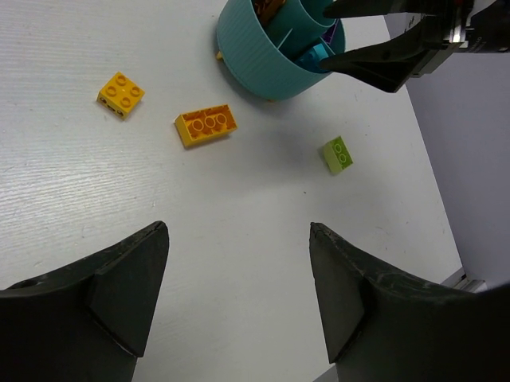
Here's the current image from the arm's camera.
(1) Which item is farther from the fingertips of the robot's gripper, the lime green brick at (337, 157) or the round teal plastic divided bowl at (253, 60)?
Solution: The lime green brick.
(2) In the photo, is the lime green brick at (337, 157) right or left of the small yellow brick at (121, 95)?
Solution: Right.
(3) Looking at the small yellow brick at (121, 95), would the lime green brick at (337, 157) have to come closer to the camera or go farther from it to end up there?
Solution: Closer.
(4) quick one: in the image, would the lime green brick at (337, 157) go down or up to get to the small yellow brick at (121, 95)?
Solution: Up.
